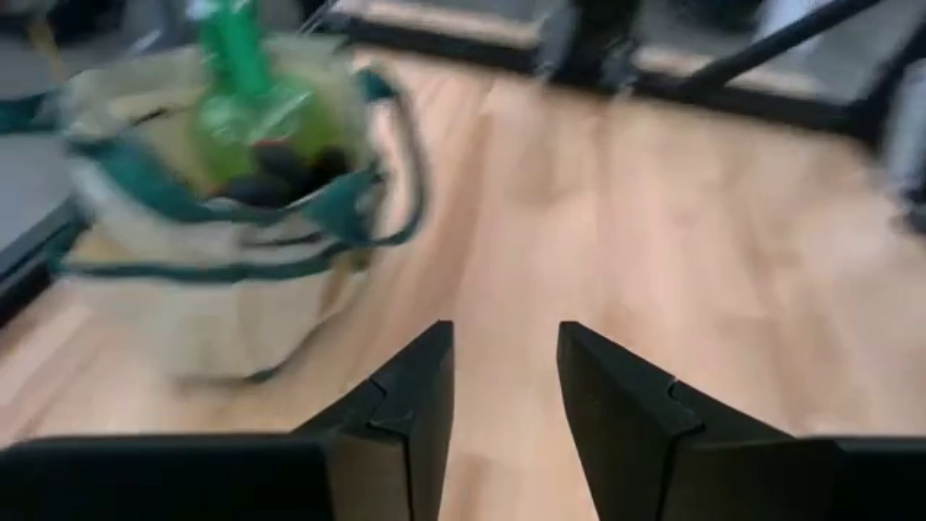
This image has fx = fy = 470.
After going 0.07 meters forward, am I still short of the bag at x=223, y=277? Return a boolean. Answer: true
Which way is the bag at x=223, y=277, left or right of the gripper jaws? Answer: left
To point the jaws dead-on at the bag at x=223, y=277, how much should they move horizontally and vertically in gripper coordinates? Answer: 0.123 meters left / 0.023 meters down
